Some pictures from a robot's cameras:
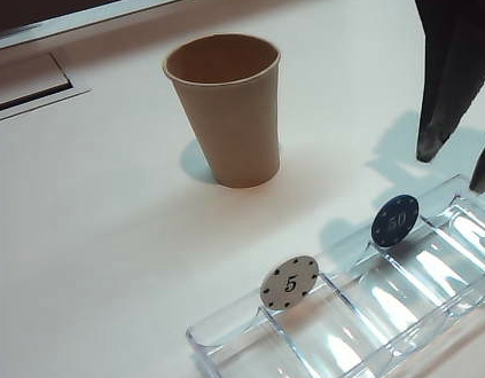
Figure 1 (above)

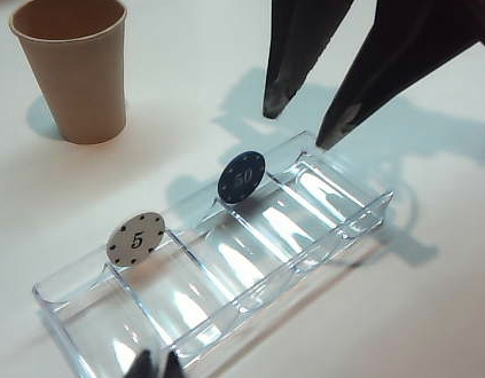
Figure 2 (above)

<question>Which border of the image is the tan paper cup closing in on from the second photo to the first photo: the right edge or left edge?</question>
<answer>right edge</answer>
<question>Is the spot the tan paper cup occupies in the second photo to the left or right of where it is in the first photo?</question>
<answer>left</answer>
